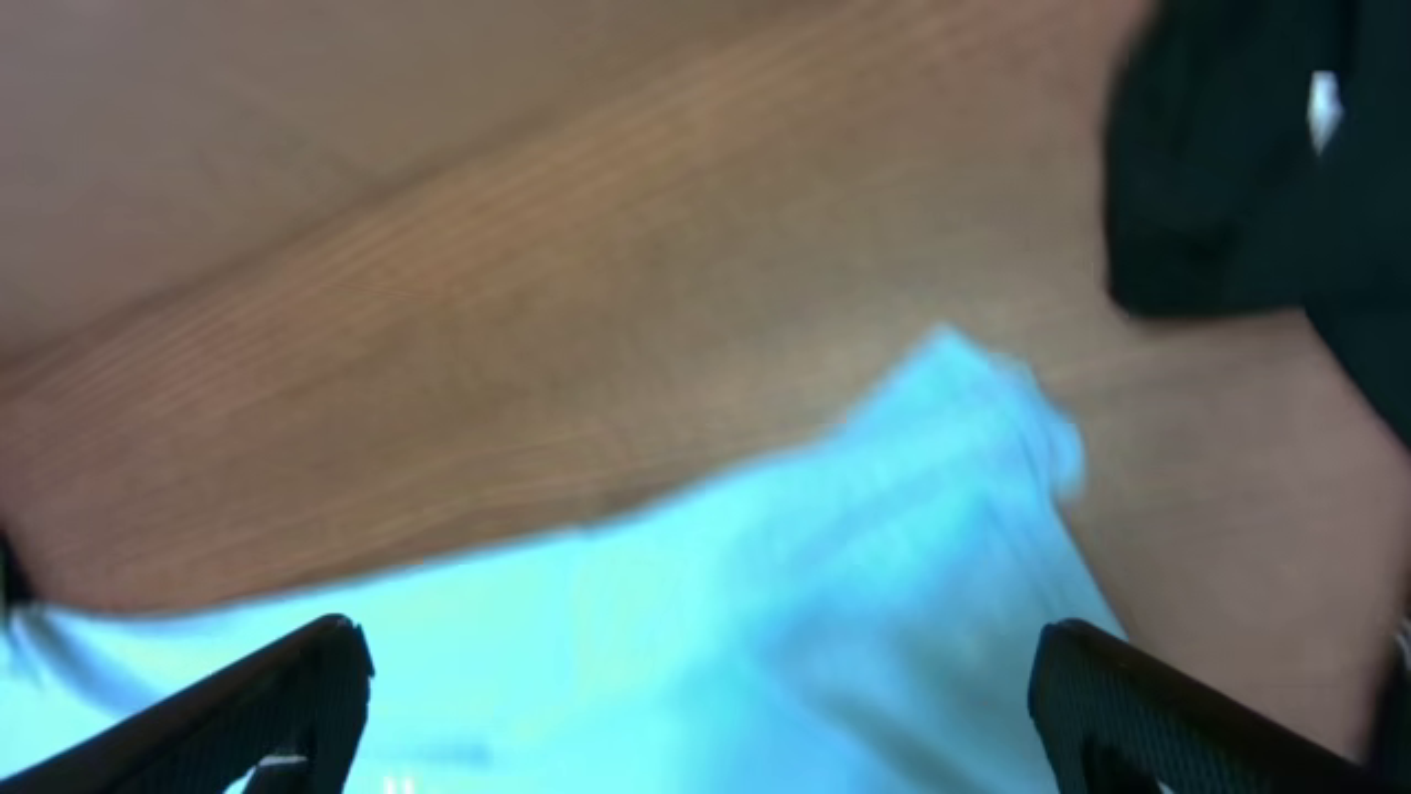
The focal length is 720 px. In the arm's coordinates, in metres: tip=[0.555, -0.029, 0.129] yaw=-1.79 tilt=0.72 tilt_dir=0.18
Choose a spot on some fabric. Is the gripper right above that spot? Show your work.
Fabric: at (766, 638)
Where the gripper would land: (841, 601)
Gap right in the image ≈ -0.024 m
Gap up in the image ≈ -0.012 m
Image right, in the arm's axes = (cos(yaw), sin(yaw)) = (cos(-1.79), sin(-1.79)) = (-0.217, -0.976)
Image up, in the arm's axes = (-sin(yaw), cos(yaw)) = (0.976, -0.217)
Move = gap right · image right + gap up · image up = -0.024 · (-0.217, -0.976) + (-0.012) · (0.976, -0.217) = (-0.007, 0.026) m
New position = tip + move = (0.555, -0.029) + (-0.007, 0.026) = (0.548, -0.003) m
Length of the move = √((-0.007)² + 0.026²) = 0.027 m
Lined up (within 0.02 m)? 0.027 ≥ 0.02, so no
